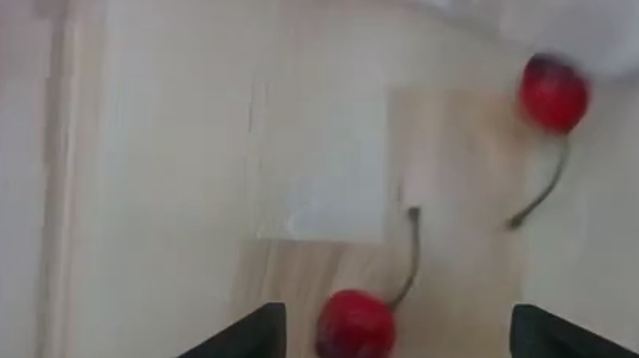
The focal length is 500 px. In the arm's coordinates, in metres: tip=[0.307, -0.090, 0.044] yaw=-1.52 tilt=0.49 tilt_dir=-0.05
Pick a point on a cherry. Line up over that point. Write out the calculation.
Cherry: at (357, 327)
Where the gripper would land: (387, 322)
Error right in the picture: about -0.008 m
Error up in the picture: about -0.002 m
Picture right, in the arm's axes = (cos(yaw), sin(yaw)) = (cos(-1.52), sin(-1.52)) = (0.051, -0.999)
Picture up, in the arm's axes = (-sin(yaw), cos(yaw)) = (0.999, 0.051)
Move = error right * picture right + error up * picture up = -0.008 * (0.051, -0.999) + (-0.002) * (0.999, 0.051) = (-0.002, 0.008) m
Target = tip + move = (0.307, -0.090) + (-0.002, 0.008) = (0.305, -0.082) m
Distance to move = sqrt((-0.002)^2 + 0.008^2) = 0.008 m
Lined up to begin with (within 0.02 m)? 0.008 < 0.02, so yes
